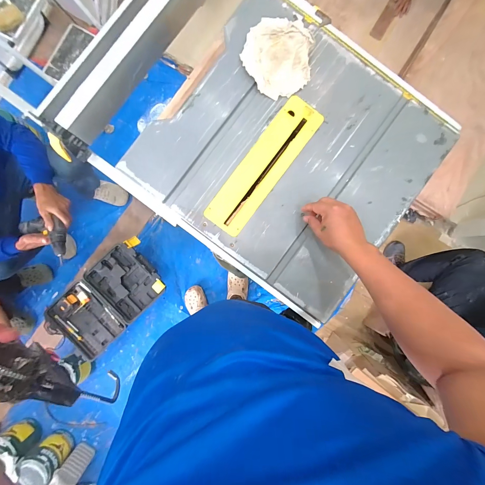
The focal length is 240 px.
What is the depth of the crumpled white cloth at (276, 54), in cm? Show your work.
Endpoints: (275, 17), (275, 100)
Actual size ≈ 18.7 cm
Apparent size = 100 - 17 = 83 px
Depth = focal length * actual size / apparent size = 240 * 18.7 / 83 = 54.1 cm
